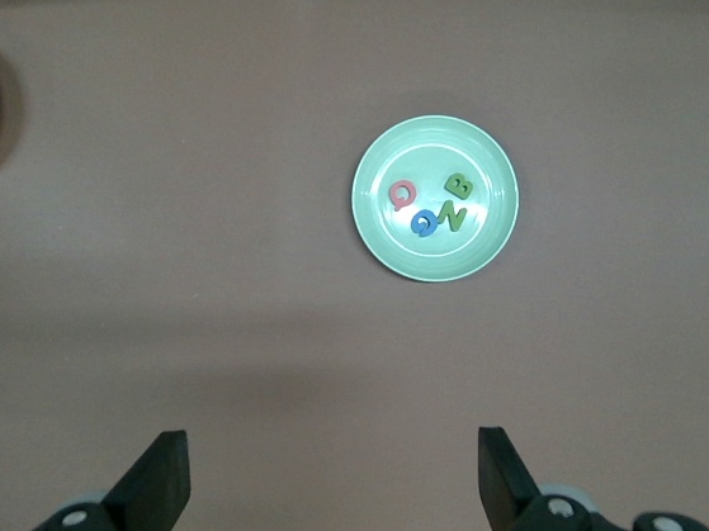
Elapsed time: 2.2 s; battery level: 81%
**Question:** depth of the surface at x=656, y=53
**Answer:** approx. 59.5 cm

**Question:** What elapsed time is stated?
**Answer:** 2.2 seconds

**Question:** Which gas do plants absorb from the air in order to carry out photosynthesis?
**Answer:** Plants absorb carbon dioxide from the air for photosynthesis.

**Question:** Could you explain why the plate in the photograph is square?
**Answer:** The plate is not square; it is round.

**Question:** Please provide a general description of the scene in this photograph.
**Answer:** A round, light green plate rests on a plain greyish-brown surface and holds four small letter-shaped pieces: one pink, one blue and two green. Two dark gripper fingers extend into view from the lower edge of the image.

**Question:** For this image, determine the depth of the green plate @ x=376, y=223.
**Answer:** approx. 58.9 cm

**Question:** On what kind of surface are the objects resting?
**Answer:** They are resting on a plain, smooth, greyish-brown surface.

